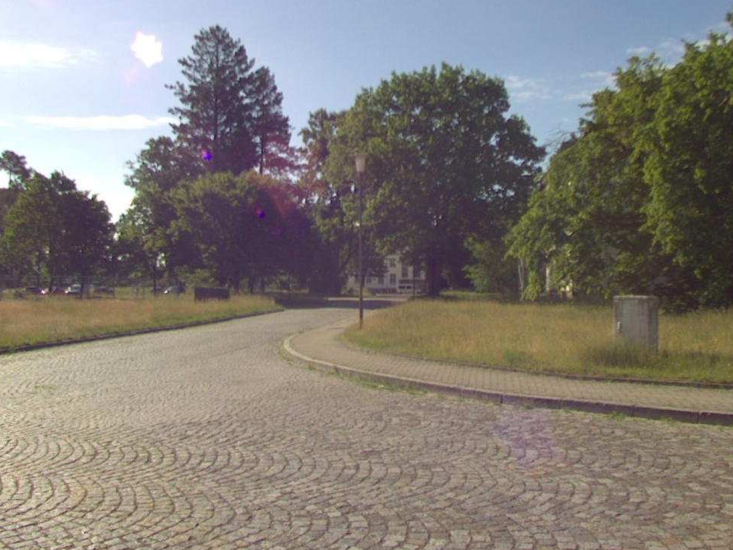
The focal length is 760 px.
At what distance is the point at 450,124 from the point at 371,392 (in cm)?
4843

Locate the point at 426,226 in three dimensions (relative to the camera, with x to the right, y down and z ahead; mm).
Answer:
(4349, -3524, 56606)

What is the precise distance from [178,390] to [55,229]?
59.4m

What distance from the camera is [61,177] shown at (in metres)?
68.4

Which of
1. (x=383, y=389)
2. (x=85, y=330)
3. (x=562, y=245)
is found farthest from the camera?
(x=562, y=245)

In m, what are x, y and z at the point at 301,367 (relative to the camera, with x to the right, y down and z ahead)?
(-1.43, 1.96, 16.57)

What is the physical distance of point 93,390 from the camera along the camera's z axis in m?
12.0

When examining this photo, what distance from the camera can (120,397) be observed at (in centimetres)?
1097

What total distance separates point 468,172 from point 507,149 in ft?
12.3

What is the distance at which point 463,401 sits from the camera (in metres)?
11.5

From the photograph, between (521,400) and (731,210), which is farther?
(731,210)

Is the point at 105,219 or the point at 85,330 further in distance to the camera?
the point at 105,219

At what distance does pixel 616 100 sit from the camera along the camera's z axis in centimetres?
3014

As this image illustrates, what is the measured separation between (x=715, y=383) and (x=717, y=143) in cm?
2008

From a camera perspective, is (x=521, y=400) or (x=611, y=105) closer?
(x=521, y=400)

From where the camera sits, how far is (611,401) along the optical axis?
10309 millimetres

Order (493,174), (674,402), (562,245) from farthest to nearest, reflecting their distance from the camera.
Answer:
(493,174) > (562,245) > (674,402)

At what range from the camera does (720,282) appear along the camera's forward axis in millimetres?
25418

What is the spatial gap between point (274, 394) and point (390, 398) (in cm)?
180

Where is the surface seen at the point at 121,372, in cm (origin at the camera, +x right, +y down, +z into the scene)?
(-489, 188, 1476)

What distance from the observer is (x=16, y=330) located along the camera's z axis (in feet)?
77.5

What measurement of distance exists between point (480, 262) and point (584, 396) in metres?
54.1

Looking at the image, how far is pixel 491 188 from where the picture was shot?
2200 inches
